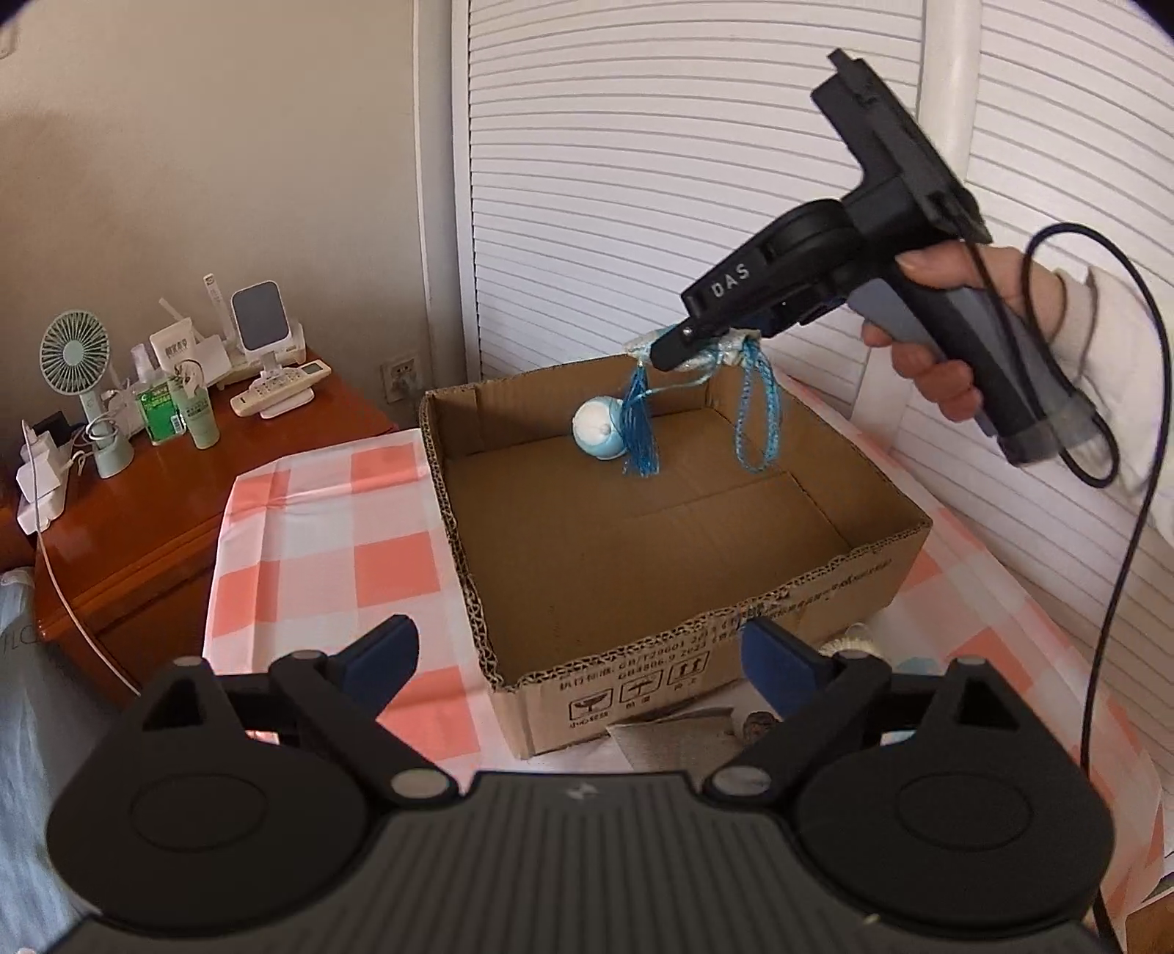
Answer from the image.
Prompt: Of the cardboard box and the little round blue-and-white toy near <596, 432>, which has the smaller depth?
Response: the cardboard box

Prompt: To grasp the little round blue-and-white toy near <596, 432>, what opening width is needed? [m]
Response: 0.034 metres

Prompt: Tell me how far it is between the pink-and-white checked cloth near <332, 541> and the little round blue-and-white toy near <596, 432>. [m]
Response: 0.199 metres

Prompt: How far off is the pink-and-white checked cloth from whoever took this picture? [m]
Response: 0.348 metres

